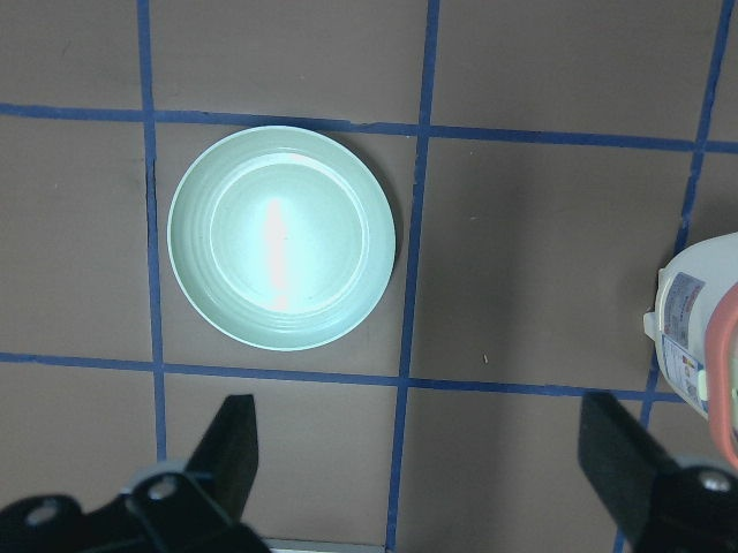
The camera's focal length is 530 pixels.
Tell me if point (626,381) is farther away than point (83,520). Answer yes or no.
Answer:
yes
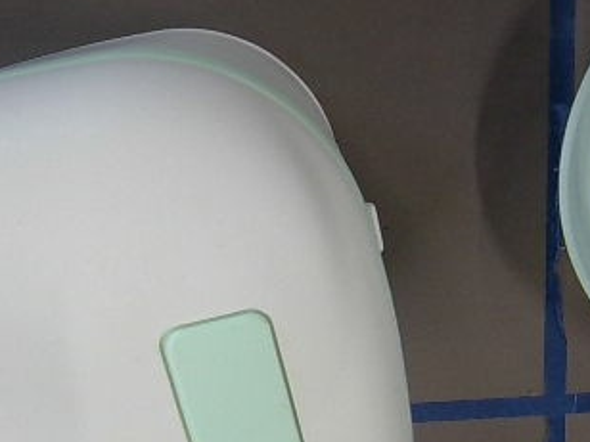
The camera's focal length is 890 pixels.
Tell me if point (485,245) is farther away than point (274,219). Answer yes or no.
Answer:
yes
